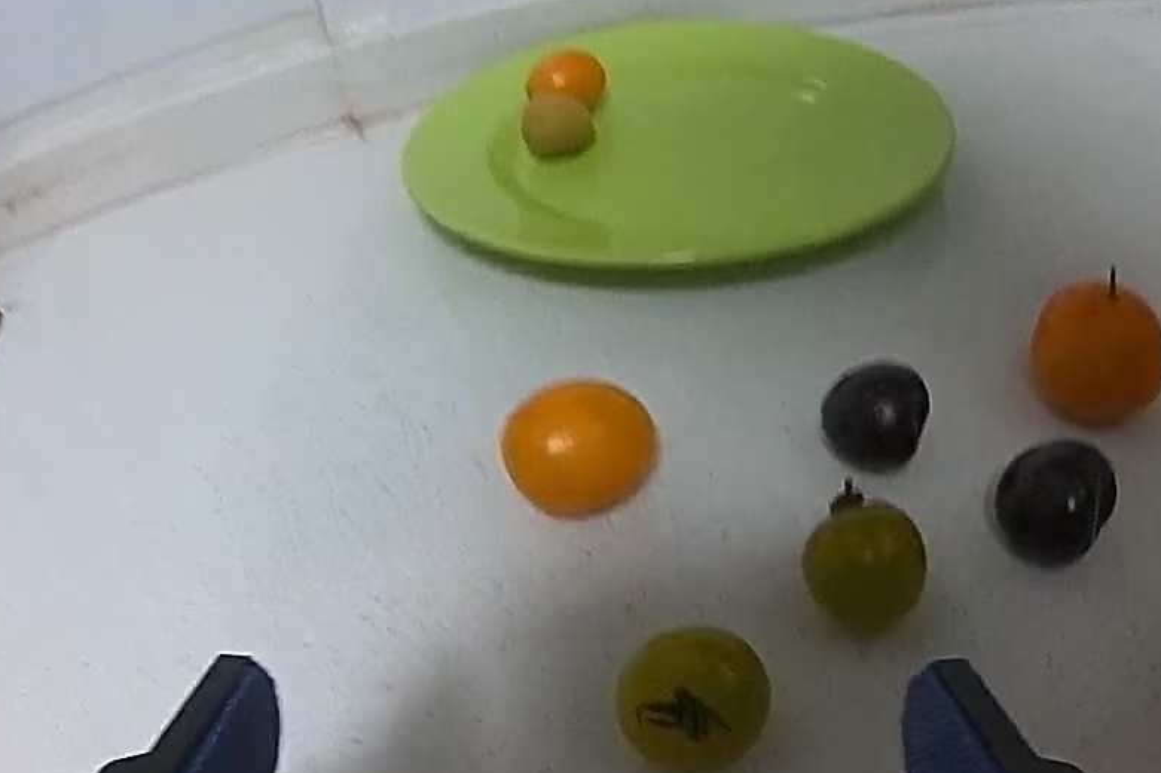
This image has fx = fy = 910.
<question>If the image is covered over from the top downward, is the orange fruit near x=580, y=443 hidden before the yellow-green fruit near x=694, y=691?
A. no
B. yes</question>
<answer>B. yes</answer>
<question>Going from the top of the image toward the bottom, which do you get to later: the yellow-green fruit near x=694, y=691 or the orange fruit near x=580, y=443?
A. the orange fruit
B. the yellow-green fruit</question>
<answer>B. the yellow-green fruit</answer>
